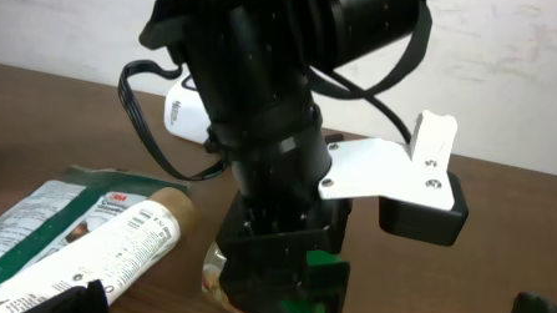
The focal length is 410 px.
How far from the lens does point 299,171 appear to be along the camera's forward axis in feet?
0.710

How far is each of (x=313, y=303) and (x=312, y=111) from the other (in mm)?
102

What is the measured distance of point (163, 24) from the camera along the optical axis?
18.6 centimetres

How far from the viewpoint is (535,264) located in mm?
380

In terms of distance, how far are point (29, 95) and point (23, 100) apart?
0.025 meters

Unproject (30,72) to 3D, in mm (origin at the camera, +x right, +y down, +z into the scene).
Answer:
(-449, -151, 755)

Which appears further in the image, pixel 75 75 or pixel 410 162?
pixel 75 75

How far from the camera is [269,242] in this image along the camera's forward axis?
207 mm

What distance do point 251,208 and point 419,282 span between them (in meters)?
0.203

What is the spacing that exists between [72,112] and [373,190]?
1.772 ft

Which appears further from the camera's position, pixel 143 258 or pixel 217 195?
pixel 217 195

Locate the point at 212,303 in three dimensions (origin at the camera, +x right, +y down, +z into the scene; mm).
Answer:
(-51, 114, 314)

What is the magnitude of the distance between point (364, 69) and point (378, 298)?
35.8cm

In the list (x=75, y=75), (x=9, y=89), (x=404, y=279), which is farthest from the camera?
(x=75, y=75)

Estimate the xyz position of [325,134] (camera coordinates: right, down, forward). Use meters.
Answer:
(0.074, -0.034, 0.622)

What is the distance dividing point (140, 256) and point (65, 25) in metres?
0.567

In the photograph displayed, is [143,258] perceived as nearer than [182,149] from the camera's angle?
Yes

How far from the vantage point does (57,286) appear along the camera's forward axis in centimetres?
27.5

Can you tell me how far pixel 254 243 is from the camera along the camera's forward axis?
0.687ft

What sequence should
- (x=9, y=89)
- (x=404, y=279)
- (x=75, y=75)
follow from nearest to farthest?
1. (x=404, y=279)
2. (x=9, y=89)
3. (x=75, y=75)

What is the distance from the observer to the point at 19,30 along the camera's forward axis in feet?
2.458

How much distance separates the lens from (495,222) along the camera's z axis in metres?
0.441

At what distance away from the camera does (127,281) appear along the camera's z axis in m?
0.296
